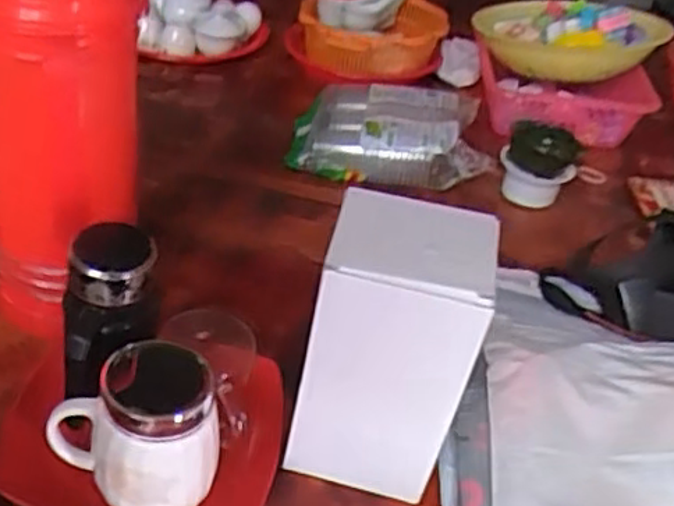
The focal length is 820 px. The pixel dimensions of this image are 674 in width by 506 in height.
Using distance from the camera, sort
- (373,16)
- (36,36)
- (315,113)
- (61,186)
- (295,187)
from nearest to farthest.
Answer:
(36,36) → (61,186) → (295,187) → (315,113) → (373,16)

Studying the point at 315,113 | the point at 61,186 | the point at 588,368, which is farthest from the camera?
the point at 315,113

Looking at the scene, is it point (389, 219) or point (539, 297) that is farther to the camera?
point (539, 297)

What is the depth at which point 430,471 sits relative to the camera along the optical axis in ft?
2.015

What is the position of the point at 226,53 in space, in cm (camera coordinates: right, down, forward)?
(-17.1, -30.3, 126.3)

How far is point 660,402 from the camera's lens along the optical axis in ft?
2.283

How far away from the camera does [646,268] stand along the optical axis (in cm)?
81.9

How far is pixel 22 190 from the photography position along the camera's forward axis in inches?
24.33

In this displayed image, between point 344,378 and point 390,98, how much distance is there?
0.584m

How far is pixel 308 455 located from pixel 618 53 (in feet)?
2.704

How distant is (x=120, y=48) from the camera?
58.8cm

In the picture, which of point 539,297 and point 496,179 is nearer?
point 539,297

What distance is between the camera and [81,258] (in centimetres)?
54.4

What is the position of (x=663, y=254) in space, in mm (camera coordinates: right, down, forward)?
(290, 4, 820)

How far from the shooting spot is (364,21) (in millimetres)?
1406

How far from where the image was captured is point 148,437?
51.3 centimetres

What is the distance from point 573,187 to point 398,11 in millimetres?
478

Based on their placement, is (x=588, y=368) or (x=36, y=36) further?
(x=588, y=368)

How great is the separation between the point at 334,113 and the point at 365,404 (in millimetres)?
585

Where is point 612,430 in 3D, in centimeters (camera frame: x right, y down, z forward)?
(20.4, 13.6, 66.6)

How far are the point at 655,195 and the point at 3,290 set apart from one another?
2.630ft

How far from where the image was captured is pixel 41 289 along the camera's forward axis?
0.675 meters

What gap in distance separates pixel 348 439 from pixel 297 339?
18.6cm
